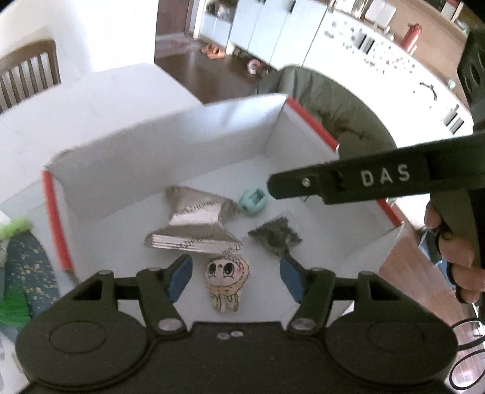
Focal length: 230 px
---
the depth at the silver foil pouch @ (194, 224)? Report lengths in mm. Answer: Close to 211 mm.
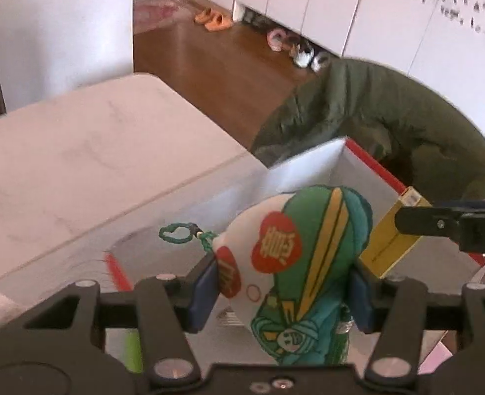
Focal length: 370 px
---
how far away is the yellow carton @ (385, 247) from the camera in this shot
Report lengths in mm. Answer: The yellow carton @ (385, 247) sits about 244 mm away.
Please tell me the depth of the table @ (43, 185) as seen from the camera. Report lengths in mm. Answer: It's roughly 432 mm from the lens.
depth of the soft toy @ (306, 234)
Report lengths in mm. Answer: Approximately 119 mm.
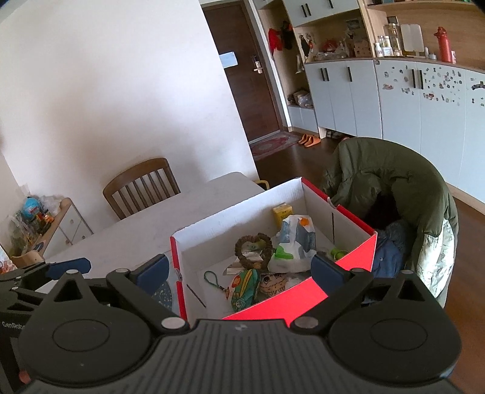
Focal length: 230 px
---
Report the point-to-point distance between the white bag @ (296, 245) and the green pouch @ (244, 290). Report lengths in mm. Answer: ~105 mm
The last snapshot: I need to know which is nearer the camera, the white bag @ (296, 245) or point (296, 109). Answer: Pretty sure it's the white bag @ (296, 245).
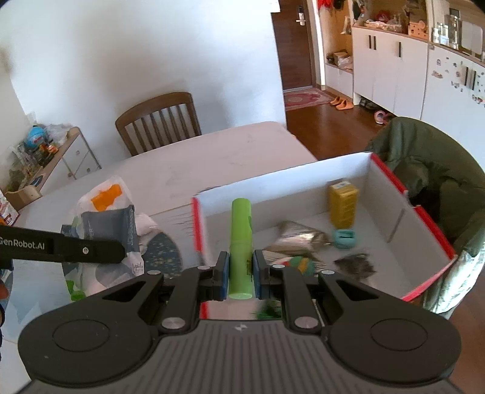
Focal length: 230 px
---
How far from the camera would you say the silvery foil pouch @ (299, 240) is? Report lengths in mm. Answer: 296 mm, roughly.
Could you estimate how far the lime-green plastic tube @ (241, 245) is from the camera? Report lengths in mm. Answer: Looks like 147 mm.
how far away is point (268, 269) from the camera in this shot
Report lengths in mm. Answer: It's about 104 mm away.
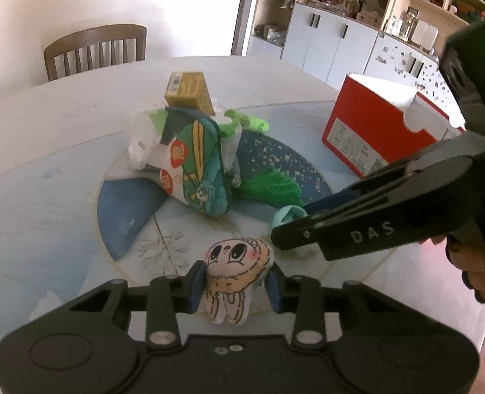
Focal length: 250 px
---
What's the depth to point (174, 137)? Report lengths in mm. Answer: That's 201 mm.
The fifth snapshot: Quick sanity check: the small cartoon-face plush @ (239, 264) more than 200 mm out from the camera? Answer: No
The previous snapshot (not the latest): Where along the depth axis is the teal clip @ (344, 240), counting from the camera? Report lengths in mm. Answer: The depth is 313 mm.
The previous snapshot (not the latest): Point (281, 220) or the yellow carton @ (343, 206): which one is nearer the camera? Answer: The yellow carton @ (343, 206) is the nearer one.
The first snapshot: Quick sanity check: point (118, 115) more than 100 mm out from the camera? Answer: Yes
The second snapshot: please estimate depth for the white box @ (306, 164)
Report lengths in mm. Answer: Roughly 379 mm from the viewpoint.
